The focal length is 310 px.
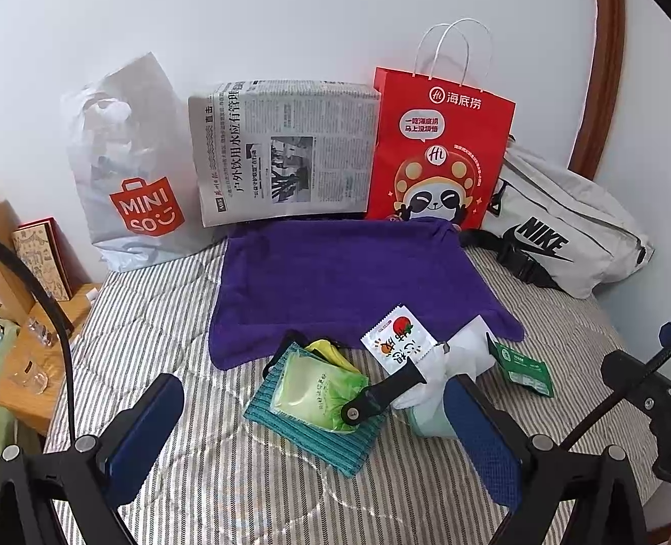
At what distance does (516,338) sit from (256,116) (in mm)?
475

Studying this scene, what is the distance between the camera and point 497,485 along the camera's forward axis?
6.3 cm

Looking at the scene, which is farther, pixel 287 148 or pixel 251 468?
pixel 287 148

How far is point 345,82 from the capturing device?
0.435 meters

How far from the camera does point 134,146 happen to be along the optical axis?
278 mm

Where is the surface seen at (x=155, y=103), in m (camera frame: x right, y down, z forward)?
(-0.196, -0.193, 0.266)

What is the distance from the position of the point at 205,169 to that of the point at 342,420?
351 millimetres

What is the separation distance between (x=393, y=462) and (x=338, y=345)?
0.144 meters

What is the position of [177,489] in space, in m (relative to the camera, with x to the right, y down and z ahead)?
(-0.144, 0.200, 0.208)

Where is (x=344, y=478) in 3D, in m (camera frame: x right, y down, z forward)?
(0.011, 0.189, 0.241)

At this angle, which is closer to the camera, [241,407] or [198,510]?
[198,510]

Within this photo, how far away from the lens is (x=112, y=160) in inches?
11.04

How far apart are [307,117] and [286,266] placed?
8.61 inches

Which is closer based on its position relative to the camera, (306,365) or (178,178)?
(306,365)

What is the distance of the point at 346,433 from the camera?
0.253 metres

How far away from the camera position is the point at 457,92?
387mm

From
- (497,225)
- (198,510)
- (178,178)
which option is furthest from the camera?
(497,225)

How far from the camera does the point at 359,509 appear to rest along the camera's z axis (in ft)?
0.710

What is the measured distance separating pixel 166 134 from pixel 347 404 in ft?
1.142

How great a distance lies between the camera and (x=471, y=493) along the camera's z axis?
0.226m

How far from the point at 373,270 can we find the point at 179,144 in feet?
1.055

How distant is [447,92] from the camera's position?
1.268 ft

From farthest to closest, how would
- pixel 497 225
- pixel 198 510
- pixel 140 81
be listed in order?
pixel 497 225 → pixel 140 81 → pixel 198 510
